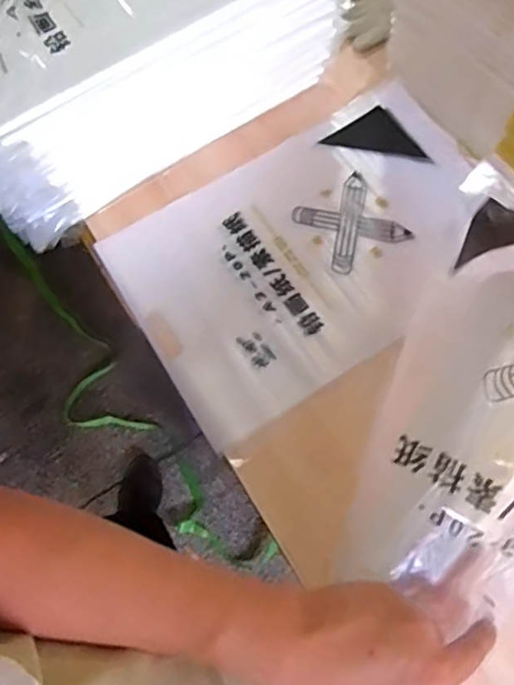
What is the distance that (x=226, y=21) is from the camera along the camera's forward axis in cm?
66.2

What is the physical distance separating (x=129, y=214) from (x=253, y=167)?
7.03 inches

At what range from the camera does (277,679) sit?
13.66 inches

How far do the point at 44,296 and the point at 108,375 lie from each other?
259 mm

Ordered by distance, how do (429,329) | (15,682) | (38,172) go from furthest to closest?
(38,172) → (429,329) → (15,682)

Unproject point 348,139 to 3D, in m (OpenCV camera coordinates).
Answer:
(0.124, -0.277, 0.809)

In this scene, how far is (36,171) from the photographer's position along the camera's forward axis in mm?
633

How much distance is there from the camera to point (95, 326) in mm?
1459

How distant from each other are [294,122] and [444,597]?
639mm

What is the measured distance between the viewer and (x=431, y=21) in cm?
70.5

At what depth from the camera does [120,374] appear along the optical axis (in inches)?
56.79

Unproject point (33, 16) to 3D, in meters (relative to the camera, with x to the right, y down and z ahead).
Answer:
(-0.236, -0.342, 0.617)

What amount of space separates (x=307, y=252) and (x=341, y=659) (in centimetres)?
50.4

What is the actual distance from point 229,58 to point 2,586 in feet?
2.013

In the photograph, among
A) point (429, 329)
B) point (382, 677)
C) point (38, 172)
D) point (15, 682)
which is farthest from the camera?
point (38, 172)

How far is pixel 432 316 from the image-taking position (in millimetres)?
523

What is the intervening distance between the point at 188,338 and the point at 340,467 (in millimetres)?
233

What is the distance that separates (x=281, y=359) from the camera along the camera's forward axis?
0.705 metres

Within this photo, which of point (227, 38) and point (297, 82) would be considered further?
point (297, 82)

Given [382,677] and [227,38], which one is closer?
[382,677]

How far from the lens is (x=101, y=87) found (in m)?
0.627

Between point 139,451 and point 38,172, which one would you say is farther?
point 139,451

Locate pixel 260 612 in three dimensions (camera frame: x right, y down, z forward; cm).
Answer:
(0.2, 15.9, 35.5)
